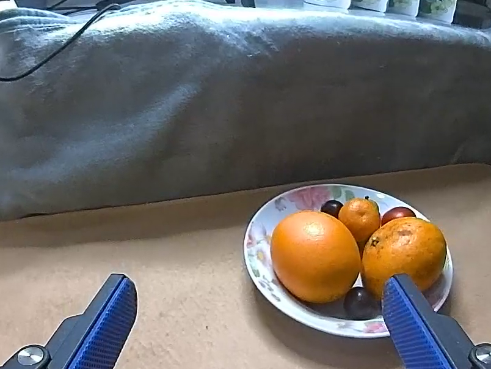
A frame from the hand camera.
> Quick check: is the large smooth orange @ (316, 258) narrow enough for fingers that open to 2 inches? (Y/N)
N.
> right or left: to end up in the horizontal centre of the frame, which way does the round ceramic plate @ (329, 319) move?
left
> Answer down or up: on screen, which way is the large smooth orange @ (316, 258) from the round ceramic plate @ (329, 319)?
up
